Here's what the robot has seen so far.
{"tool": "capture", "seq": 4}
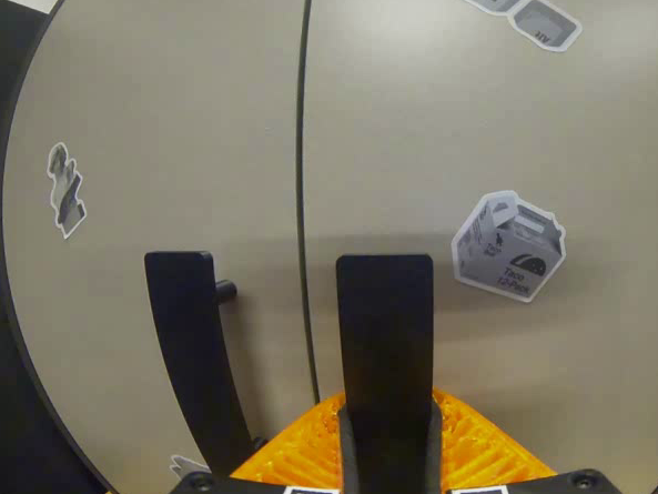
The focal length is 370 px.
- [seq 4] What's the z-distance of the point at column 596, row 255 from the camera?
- 14.4 centimeters
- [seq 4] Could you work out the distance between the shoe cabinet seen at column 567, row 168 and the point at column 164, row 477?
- 38.5 centimeters
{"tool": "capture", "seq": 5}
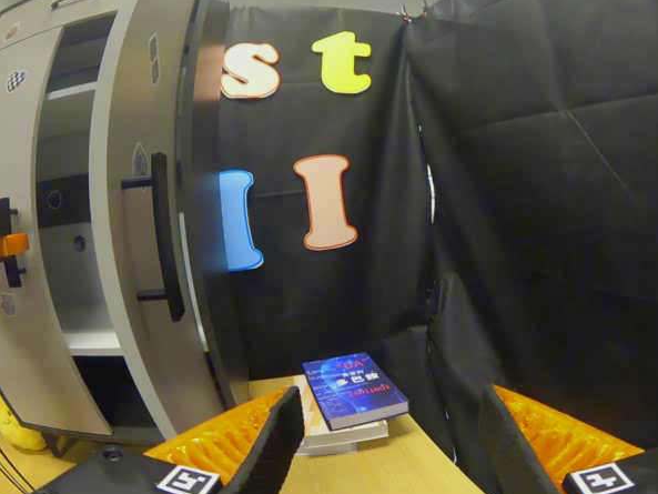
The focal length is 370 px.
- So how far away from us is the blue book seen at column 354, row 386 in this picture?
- 70.4 centimeters
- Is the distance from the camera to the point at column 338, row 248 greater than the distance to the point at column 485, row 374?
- yes
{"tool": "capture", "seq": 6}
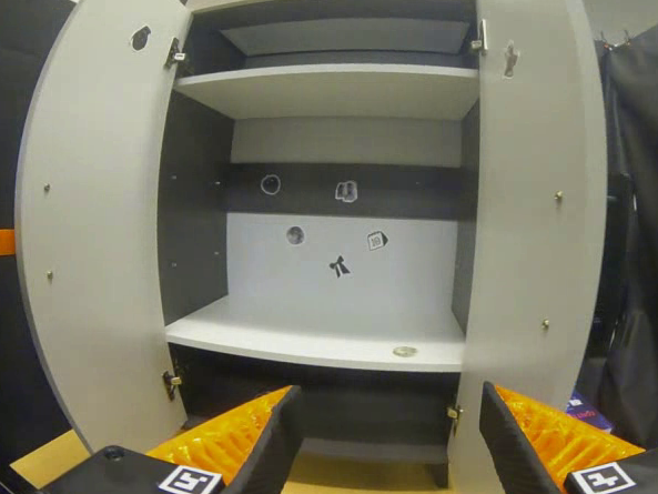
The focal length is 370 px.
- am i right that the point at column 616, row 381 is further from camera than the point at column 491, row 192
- yes
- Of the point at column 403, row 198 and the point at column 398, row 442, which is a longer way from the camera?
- the point at column 403, row 198
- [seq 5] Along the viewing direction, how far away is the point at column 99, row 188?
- 20.5 centimeters
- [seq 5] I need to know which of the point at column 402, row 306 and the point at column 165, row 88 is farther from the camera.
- the point at column 402, row 306
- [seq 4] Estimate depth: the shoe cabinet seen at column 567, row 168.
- 14.4 centimeters
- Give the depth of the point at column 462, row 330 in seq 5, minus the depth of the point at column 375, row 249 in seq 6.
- 26.3 centimeters
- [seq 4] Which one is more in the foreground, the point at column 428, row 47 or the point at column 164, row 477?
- the point at column 428, row 47
